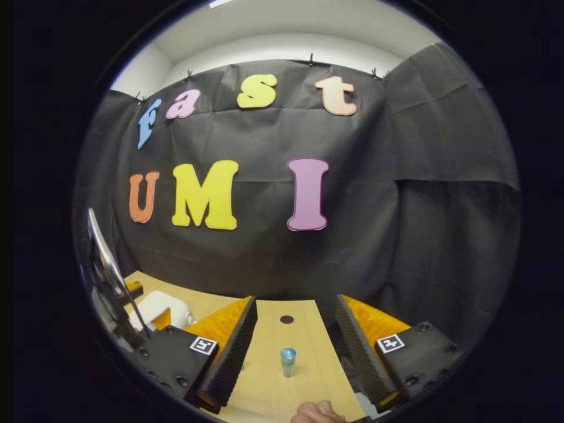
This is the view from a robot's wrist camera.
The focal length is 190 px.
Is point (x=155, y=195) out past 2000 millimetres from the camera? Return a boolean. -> False
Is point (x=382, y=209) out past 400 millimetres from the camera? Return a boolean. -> True
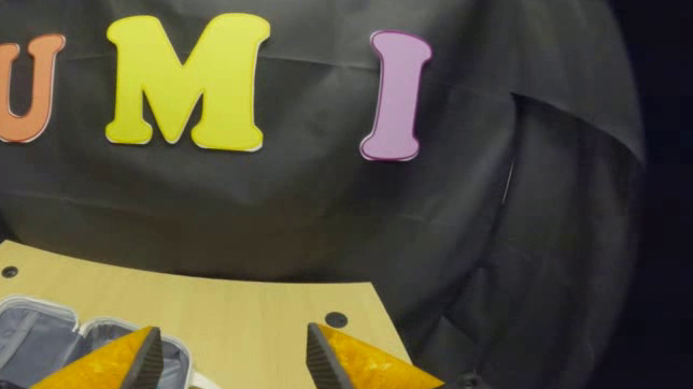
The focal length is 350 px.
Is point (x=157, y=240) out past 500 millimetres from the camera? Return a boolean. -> True
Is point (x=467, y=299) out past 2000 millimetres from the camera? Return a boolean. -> False
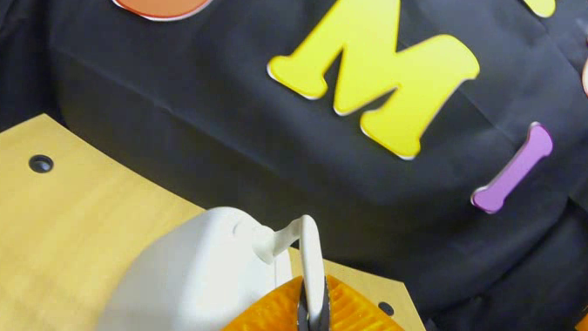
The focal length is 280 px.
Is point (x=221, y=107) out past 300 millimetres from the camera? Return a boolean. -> True
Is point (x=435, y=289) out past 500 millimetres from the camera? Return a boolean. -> True
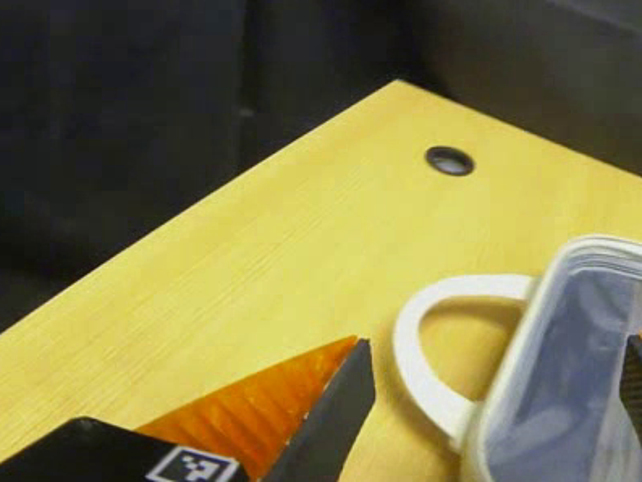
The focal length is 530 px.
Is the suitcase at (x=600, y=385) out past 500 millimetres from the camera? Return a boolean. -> False
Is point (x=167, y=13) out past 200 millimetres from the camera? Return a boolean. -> True
